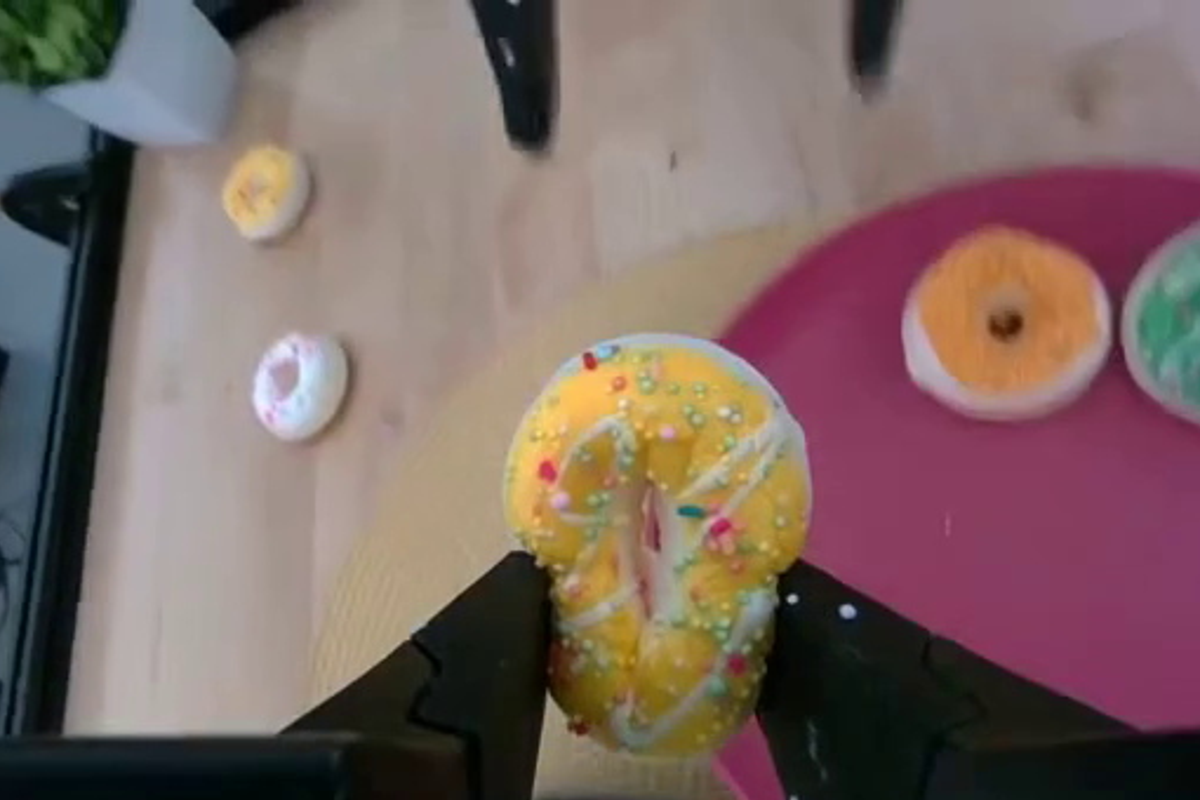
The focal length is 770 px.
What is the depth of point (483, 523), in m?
0.28
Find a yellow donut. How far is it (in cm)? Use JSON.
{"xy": [657, 495], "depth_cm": 8.8}
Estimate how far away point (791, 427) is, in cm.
9.0
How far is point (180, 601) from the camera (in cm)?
34.9
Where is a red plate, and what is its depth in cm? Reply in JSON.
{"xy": [1085, 537], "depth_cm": 19.2}
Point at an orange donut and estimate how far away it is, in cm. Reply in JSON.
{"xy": [1008, 307], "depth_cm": 19.7}
